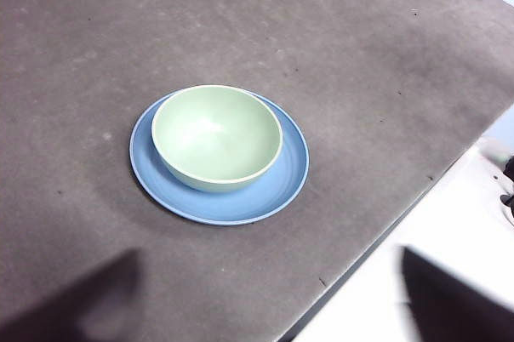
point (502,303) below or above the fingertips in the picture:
Below
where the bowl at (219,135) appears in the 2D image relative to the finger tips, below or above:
Above
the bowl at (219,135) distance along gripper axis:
0.34 m
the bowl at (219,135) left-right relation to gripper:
Left
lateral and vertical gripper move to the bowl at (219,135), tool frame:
0.06 m left, then 0.06 m down
